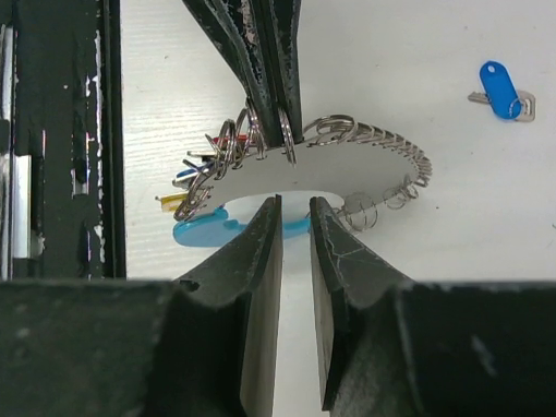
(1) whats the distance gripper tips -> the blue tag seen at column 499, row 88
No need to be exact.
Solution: 24 cm
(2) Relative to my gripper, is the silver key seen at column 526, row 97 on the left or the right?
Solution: right
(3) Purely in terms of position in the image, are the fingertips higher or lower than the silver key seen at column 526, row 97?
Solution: lower
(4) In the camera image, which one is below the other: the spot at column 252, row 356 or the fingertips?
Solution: the spot at column 252, row 356
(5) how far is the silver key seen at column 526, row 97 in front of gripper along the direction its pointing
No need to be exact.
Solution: 16 cm
